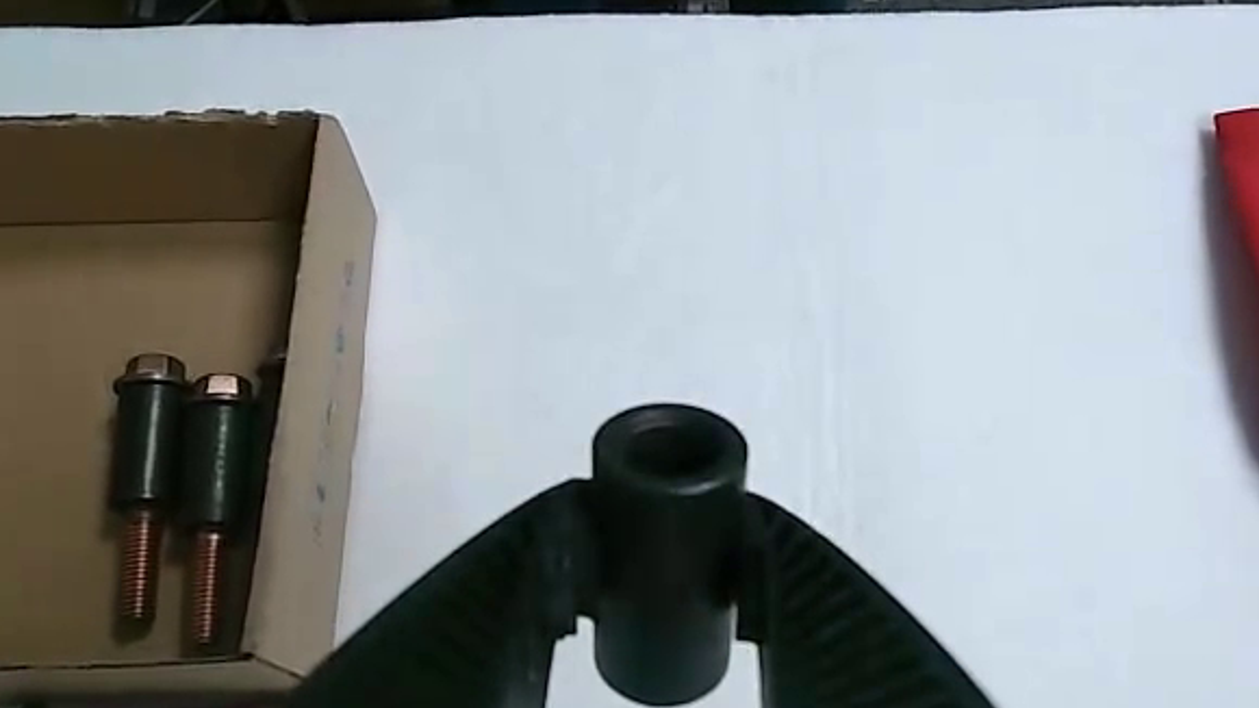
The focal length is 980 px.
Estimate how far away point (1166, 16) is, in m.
0.38
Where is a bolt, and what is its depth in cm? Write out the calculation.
Position in the image: (148, 389)
Edge pixels: (142, 628), (150, 355)
Apparent size = sqrt((150 - 142)^2 + (628 - 355)^2) = 273 px
True size: about 7.7 cm
Depth = focal length * true size / apparent size = 980 * 7.7 / 273 = 27.6 cm
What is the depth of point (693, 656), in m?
0.14
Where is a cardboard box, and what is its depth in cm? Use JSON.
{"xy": [207, 237], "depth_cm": 32.7}
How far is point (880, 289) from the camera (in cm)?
32.7
